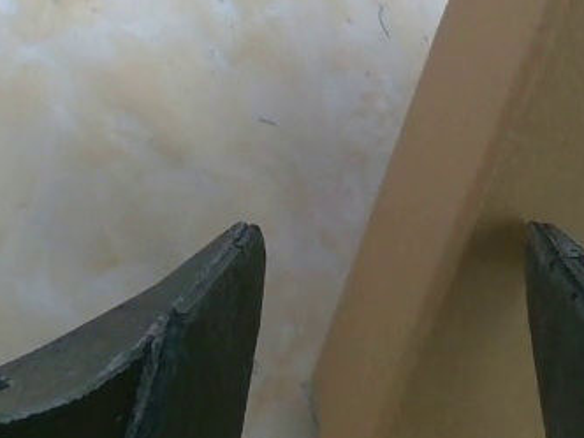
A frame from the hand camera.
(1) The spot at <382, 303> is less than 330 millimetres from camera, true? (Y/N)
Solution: Y
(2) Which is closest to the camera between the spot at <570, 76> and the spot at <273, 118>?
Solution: Between the spot at <570, 76> and the spot at <273, 118>, the one that comes first in depth is the spot at <570, 76>.
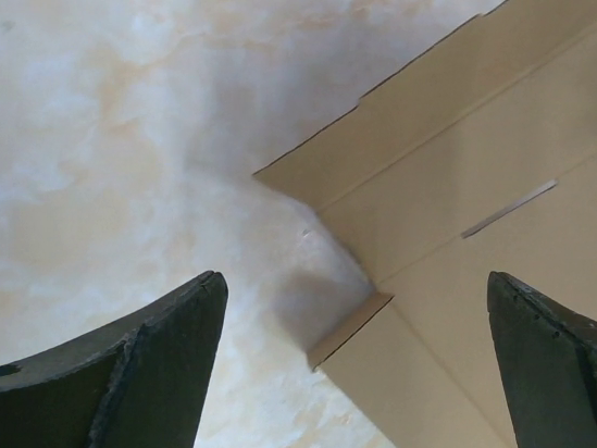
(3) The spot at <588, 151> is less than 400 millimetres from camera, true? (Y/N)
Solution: Y
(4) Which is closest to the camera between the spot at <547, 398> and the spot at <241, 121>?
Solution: Between the spot at <547, 398> and the spot at <241, 121>, the one that comes first in depth is the spot at <547, 398>.
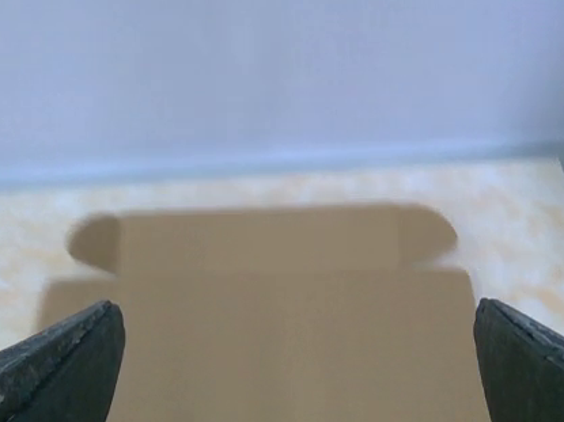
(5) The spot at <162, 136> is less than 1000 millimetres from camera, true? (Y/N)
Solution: Y
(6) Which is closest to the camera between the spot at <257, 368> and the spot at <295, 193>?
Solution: Between the spot at <257, 368> and the spot at <295, 193>, the one that comes first in depth is the spot at <257, 368>.
